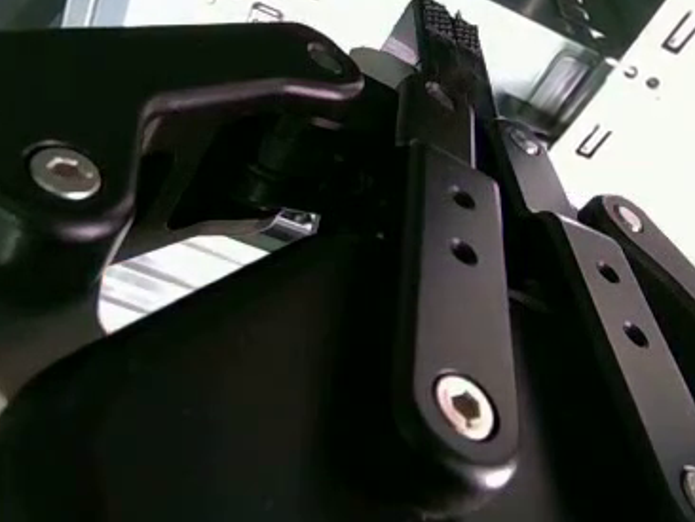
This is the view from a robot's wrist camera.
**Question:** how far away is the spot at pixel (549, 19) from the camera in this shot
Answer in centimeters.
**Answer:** 20.3 centimeters

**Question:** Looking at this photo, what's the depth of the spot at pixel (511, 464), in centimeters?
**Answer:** 6.9 centimeters

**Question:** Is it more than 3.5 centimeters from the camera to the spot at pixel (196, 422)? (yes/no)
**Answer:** yes

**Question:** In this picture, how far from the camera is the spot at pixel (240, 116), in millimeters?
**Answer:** 104 millimeters

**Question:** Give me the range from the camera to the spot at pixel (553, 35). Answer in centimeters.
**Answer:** 19.9 centimeters

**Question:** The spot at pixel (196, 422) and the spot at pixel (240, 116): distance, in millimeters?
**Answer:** 50 millimeters

